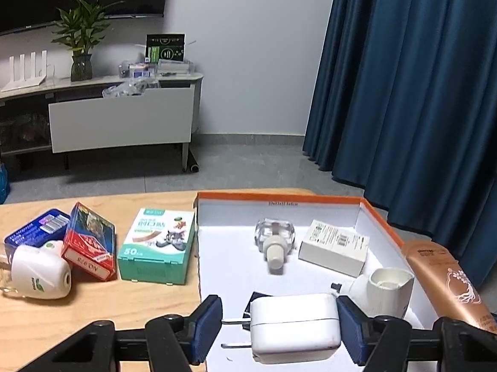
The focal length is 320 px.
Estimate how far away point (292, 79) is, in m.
1.686
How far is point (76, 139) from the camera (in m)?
1.035
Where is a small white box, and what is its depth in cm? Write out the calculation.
Pixel: (330, 247)
Endpoints: (304, 237), (365, 257)
Size in the image = √((365 − 304)² + (257 − 237)²) = 64 px
Physical size ≈ 7.3 cm
Distance = focal length × physical size / size in the image = 320 × 7.3 / 64 = 36.5 cm
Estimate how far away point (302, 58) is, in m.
1.621
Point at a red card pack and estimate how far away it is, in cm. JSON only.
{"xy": [88, 239], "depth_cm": 28.8}
